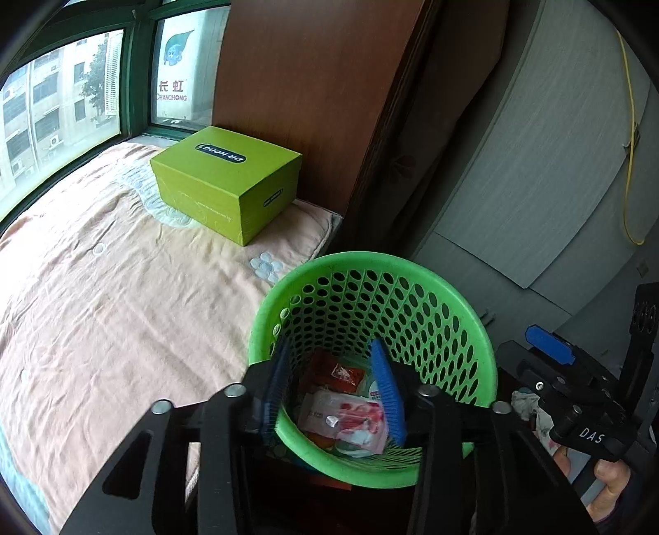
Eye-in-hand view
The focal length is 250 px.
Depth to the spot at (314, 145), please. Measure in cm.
Maybe 35.9 cm.
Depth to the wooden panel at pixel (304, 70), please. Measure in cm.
Maybe 27.4 cm.
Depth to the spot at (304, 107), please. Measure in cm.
Maybe 31.8 cm.
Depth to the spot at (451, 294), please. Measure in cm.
Maybe 30.5 cm.
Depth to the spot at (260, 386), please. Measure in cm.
Maybe 8.2 cm.
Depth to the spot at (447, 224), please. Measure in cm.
Maybe 59.8 cm.
